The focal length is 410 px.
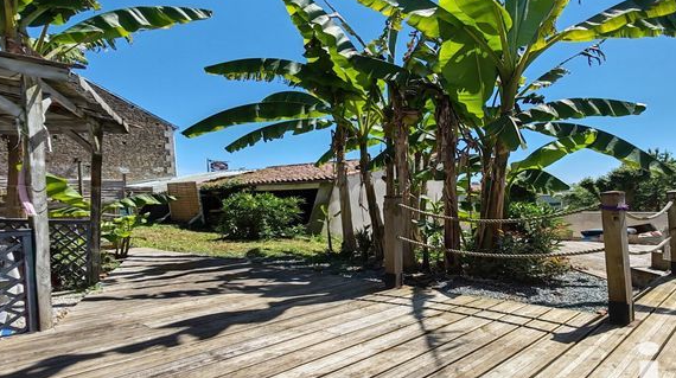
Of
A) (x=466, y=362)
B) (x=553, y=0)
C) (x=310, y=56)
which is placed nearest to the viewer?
(x=466, y=362)

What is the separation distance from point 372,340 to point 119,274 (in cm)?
571

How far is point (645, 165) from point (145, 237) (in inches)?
533

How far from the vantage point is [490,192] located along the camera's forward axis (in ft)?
18.6

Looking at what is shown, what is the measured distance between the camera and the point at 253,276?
21.7 ft

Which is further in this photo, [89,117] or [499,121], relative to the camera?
[89,117]

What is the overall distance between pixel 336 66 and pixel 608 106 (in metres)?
4.42

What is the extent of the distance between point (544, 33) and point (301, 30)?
3917mm

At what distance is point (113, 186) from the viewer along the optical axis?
1422 centimetres

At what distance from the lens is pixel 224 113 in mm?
8185

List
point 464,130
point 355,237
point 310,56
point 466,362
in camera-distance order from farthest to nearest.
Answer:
point 355,237, point 310,56, point 464,130, point 466,362

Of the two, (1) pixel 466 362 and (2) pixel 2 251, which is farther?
(2) pixel 2 251

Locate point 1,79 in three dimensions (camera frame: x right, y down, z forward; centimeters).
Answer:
(-352, -113, 465)

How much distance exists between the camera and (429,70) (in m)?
6.11

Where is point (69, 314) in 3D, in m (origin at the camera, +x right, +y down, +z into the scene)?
(-2.78, 1.32, 4.40)

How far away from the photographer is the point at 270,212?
13539mm

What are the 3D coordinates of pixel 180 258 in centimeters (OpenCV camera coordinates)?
(-343, 156, 918)

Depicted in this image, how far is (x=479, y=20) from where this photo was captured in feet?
15.5

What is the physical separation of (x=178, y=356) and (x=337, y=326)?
1.25 m

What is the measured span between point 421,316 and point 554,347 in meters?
1.20

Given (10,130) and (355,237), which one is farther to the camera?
(355,237)

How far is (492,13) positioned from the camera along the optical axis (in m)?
4.60

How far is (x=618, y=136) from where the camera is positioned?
6.24m
